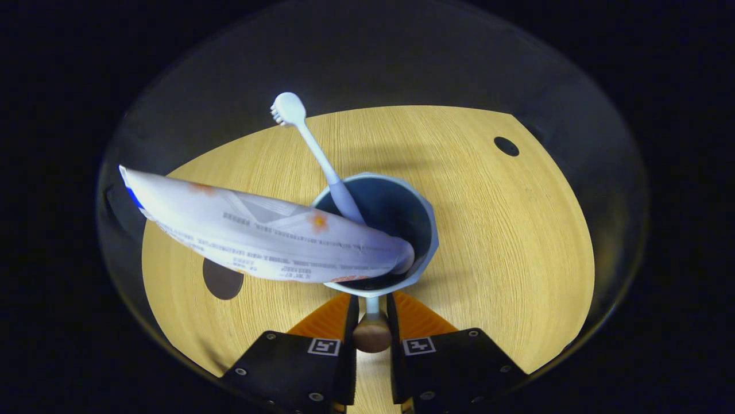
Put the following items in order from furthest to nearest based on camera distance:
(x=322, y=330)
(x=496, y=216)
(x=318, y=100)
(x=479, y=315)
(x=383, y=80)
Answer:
1. (x=318, y=100)
2. (x=383, y=80)
3. (x=496, y=216)
4. (x=479, y=315)
5. (x=322, y=330)

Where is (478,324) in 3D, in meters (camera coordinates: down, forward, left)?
(0.144, 0.142, -0.124)

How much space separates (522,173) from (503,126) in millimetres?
161

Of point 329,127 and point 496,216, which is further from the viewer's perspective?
point 329,127

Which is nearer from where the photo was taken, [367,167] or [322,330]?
[322,330]

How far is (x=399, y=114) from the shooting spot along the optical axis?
30.7 centimetres

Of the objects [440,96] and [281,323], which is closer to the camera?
[281,323]

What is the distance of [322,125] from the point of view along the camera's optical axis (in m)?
0.305

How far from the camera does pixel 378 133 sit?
283 mm

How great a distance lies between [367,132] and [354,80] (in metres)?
0.116

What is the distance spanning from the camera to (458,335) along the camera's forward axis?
6.2 centimetres

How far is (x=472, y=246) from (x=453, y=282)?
0.052 metres

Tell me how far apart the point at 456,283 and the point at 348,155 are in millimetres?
241

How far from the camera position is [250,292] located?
0.563 feet

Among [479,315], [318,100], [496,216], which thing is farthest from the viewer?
[318,100]

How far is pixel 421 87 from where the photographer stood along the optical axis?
25.9 cm

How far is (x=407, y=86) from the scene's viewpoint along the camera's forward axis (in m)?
0.257

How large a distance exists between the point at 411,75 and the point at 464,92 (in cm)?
12.6

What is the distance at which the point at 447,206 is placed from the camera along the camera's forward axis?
0.698 feet

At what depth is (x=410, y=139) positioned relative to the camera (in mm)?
271

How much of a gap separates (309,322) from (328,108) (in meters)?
0.377

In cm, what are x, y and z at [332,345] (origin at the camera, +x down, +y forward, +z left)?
(7.0, 6.2, 1.7)

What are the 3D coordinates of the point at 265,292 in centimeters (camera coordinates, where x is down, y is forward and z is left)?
(10.8, 17.2, 12.1)
